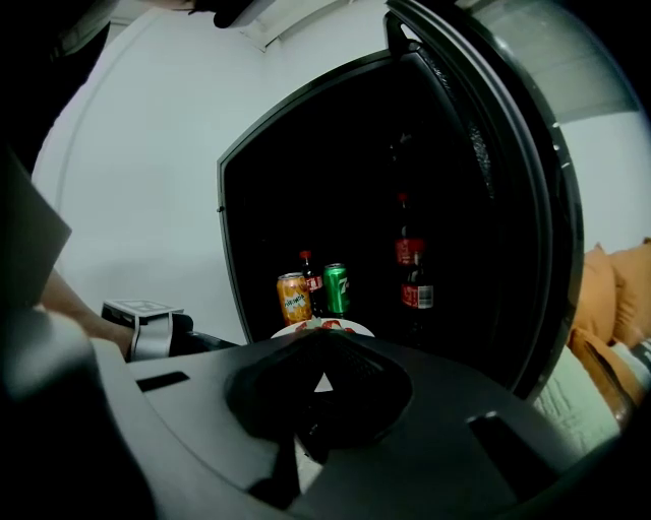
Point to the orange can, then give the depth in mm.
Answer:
(293, 298), 274 mm

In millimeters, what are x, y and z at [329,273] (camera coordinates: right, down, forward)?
(5, 35, 329)

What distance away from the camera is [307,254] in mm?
338

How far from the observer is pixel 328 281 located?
33.1 cm

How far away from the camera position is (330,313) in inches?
13.49

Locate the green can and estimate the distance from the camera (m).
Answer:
(337, 287), 0.324 m

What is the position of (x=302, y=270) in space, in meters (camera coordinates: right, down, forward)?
(-0.054, 0.030, 0.342)

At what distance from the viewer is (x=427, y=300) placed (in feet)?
0.54

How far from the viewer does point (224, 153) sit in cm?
20.4

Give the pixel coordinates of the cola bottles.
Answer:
[412, 268]

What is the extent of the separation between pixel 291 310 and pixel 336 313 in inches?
4.24

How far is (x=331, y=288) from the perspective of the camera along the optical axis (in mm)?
330

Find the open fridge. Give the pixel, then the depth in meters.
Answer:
[222, 204], 0.222 meters

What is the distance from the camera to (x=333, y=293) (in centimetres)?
32.8

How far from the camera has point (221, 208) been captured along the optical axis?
0.22 meters
